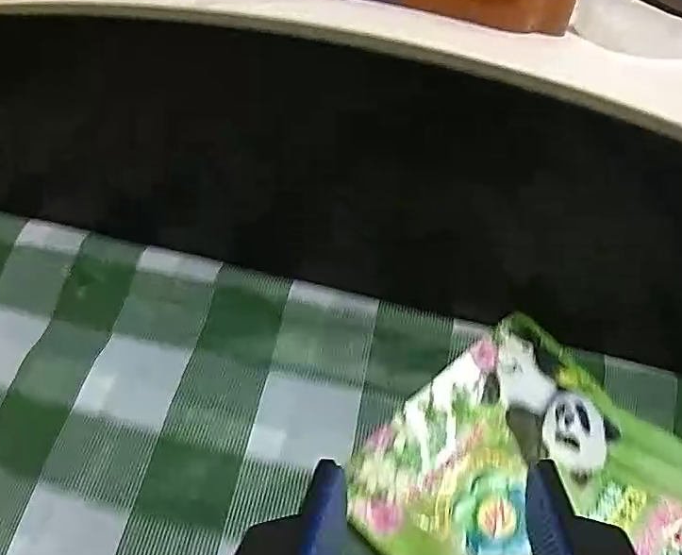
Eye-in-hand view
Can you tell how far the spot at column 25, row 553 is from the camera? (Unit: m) Around 0.128 meters
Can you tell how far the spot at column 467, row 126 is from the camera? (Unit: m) Around 0.161 meters
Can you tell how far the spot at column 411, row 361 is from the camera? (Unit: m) Around 0.194 meters
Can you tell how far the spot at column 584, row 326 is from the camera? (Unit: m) Around 0.194 meters
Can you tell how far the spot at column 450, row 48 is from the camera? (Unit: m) Around 0.151 meters
